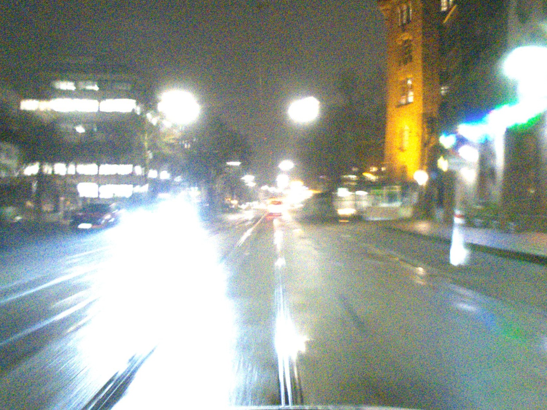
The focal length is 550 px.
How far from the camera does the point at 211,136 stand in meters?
69.4

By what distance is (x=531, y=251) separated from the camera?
1419cm

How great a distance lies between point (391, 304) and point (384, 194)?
130 ft

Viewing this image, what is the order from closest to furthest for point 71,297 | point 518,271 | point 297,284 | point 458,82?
point 71,297
point 297,284
point 518,271
point 458,82

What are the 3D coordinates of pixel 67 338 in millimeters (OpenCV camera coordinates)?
(-2379, 1473, 6473)

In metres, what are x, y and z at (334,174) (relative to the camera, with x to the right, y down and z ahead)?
(7.39, -3.46, 66.06)

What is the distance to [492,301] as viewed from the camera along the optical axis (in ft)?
29.8

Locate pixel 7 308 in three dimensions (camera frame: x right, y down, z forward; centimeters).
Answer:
(-402, 148, 848)

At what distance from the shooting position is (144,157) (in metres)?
40.7

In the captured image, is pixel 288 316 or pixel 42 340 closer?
pixel 42 340

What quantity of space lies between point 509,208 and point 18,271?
18214 mm

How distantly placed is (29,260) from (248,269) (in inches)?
272

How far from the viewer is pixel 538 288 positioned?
9821 mm

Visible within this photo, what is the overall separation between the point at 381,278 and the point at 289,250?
6953 mm

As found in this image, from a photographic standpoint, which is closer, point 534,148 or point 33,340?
point 33,340

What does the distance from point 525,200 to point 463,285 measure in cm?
1326

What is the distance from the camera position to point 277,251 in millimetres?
17114

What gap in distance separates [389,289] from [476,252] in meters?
7.33

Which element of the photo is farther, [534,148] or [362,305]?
[534,148]

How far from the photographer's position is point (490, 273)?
12.0 meters

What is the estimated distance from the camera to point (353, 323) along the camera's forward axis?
718 centimetres

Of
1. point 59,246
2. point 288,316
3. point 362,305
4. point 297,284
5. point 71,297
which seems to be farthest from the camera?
point 59,246

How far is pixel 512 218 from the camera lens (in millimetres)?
23674
